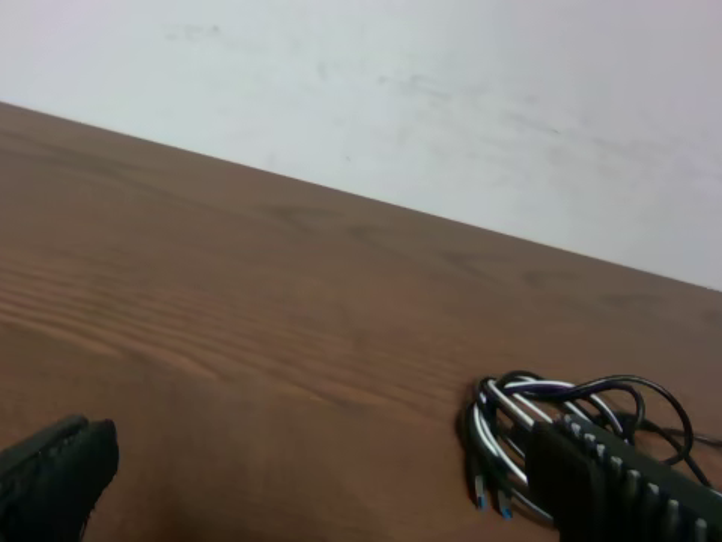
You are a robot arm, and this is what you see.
> In this image, which is closer: pixel (211, 300) or pixel (98, 417)?
pixel (98, 417)
> For pixel (125, 23) and pixel (566, 185), which is farther from the camera?
pixel (566, 185)
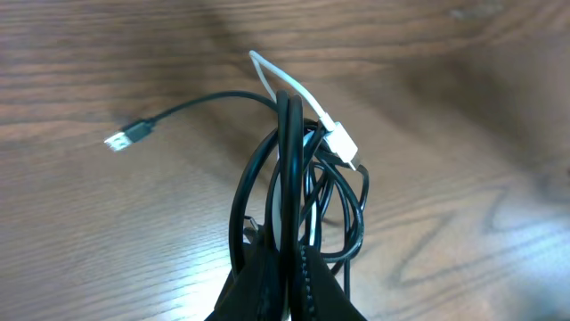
> In this image, which is closer: pixel (314, 296) or pixel (205, 195)?
pixel (314, 296)
> For pixel (463, 217) and pixel (131, 80), which is farther from the camera?
pixel (463, 217)
